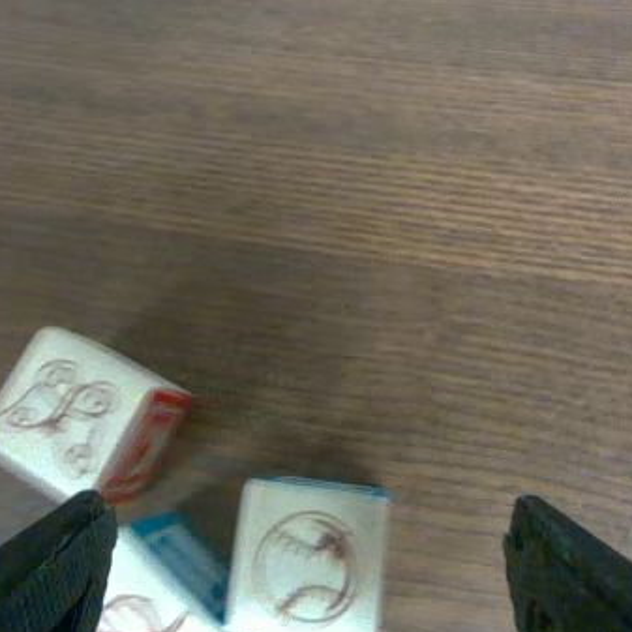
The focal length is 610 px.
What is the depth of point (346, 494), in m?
0.12
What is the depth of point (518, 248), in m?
0.16
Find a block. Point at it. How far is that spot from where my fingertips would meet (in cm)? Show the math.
Where the fingertips would meet: pixel (304, 525), depth ≈ 9.5 cm
Block: pixel (83, 417), depth ≈ 13.3 cm
Forward = object depth - fingertip depth = 13.3 - 9.5 = 3.8 cm
Right of the fingertips ≈ -4.9 cm
Down from the fingertips ≈ -0.9 cm
Total distance = √(forward² + right² + down²) = √(3.8² + (-4.9)² + (-0.9)²) = 6.3 cm
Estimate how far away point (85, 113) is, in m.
0.19
